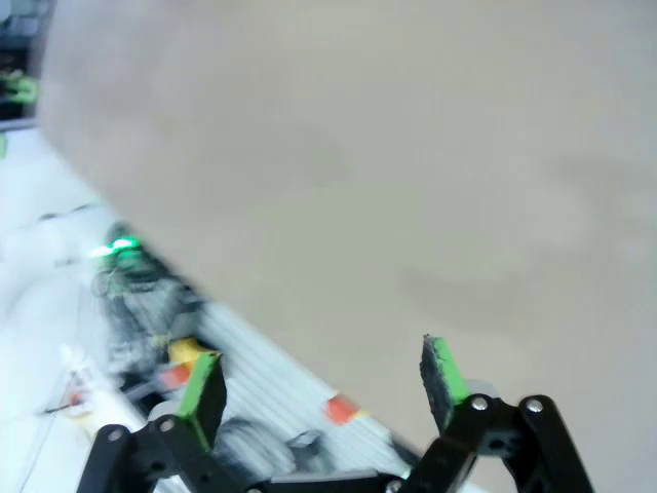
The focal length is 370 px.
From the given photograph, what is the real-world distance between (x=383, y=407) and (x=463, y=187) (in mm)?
219

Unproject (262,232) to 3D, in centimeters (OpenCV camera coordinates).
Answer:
(-6.3, -2.0, 34.5)

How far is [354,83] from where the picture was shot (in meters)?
0.261

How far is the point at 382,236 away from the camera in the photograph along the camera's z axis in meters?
0.289

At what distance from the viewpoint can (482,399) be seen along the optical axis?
0.329 feet

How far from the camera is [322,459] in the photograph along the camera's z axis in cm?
57.7

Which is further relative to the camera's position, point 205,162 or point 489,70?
point 205,162

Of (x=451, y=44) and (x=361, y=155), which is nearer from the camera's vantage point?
(x=451, y=44)

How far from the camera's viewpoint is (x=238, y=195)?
0.346 metres

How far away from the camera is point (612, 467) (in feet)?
0.737

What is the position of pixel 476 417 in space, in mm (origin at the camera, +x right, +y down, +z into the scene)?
(43, 48, 94)

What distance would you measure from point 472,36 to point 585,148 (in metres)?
0.109

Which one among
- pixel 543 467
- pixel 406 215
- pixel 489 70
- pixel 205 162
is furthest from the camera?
pixel 205 162

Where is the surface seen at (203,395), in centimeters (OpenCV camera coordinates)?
(-4.2, 4.8, 11.4)

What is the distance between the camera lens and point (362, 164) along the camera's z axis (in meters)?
0.279

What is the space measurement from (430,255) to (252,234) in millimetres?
173

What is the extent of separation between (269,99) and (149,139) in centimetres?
18.6

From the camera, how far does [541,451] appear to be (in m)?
0.075

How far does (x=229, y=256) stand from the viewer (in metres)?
0.375

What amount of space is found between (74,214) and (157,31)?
18.80 inches

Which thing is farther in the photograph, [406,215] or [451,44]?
[406,215]

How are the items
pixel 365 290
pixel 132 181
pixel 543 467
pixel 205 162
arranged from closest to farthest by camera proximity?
pixel 543 467, pixel 365 290, pixel 205 162, pixel 132 181

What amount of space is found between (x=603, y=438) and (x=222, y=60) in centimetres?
49.6
